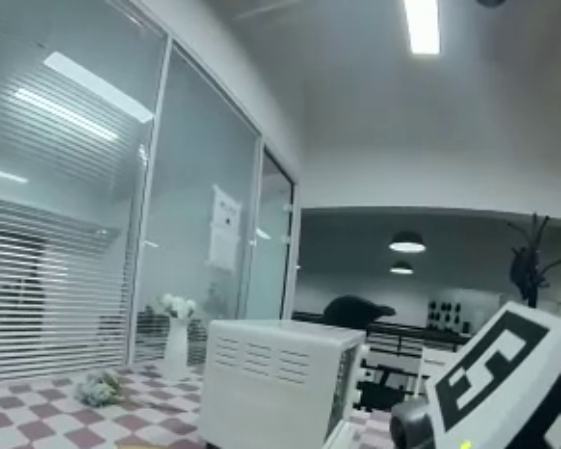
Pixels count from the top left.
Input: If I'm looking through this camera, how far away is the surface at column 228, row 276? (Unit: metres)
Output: approximately 1.8 m
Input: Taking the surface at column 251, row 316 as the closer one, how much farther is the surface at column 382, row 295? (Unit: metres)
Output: approximately 3.1 m
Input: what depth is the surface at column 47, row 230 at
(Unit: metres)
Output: approximately 0.7 m
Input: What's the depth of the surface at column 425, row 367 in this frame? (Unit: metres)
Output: approximately 2.3 m
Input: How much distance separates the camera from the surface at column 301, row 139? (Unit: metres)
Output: approximately 3.2 m
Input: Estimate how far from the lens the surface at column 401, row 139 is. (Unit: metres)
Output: approximately 3.0 m
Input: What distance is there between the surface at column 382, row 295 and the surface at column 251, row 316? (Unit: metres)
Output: approximately 3.8 m
